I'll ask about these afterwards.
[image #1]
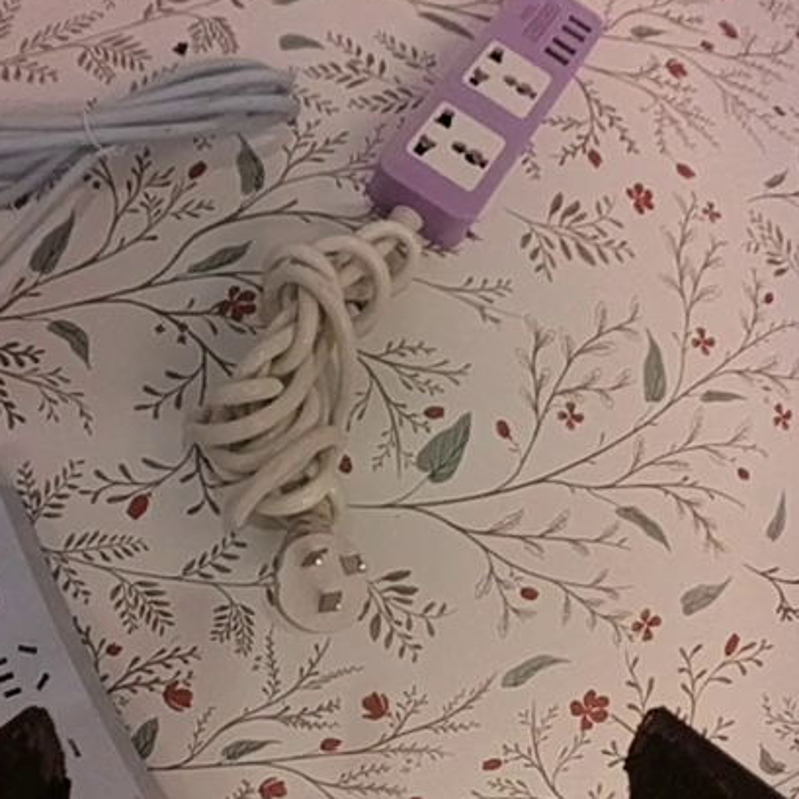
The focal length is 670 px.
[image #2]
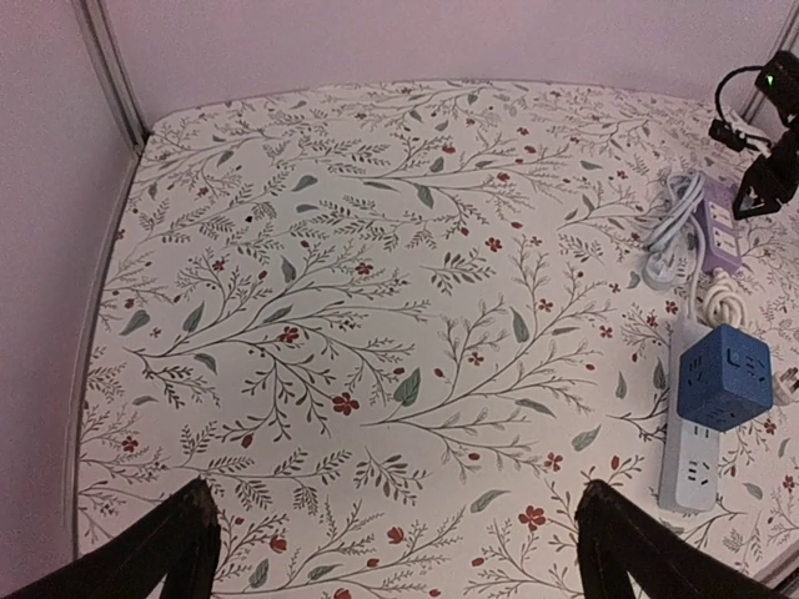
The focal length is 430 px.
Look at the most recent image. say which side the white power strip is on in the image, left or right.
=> right
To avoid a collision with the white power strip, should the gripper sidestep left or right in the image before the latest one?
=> right
